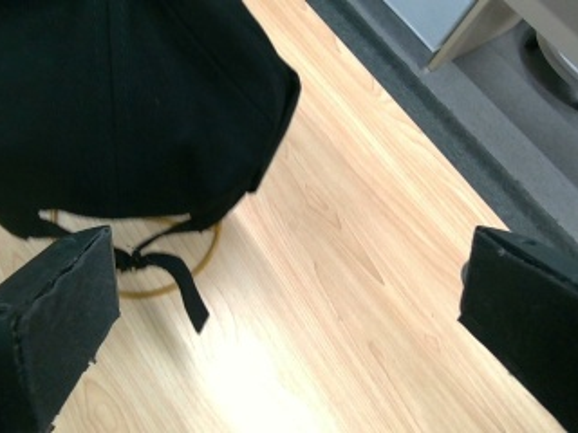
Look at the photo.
**Question:** From the camera, how far is the cap at pixel (91, 100)? In inches, please.
**Answer:** Depth: 6.1 in.

